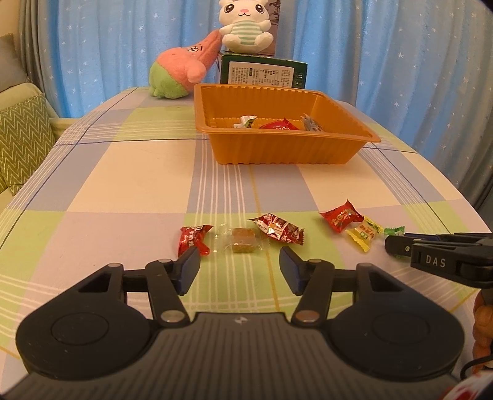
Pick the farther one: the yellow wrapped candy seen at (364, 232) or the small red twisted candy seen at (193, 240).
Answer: The yellow wrapped candy.
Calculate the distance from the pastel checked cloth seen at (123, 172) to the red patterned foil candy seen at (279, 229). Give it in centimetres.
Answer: Around 21.5 cm.
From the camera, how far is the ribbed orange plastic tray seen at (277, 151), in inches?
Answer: Around 11.8 in.
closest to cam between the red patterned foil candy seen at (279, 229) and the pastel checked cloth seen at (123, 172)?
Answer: The red patterned foil candy.
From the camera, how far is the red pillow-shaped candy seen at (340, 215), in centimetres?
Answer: Around 22.6 cm.
